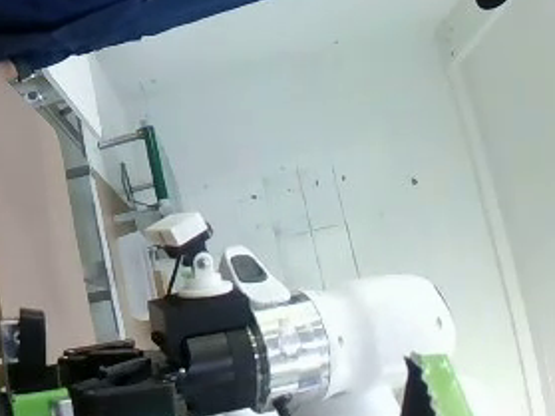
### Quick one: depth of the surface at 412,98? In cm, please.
380.6 cm.

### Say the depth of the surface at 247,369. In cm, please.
48.4 cm.

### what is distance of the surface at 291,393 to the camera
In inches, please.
20.3 in.

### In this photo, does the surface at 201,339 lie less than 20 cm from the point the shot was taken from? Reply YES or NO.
NO.

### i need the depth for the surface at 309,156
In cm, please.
373.7 cm.

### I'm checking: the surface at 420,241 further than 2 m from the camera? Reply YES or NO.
YES.

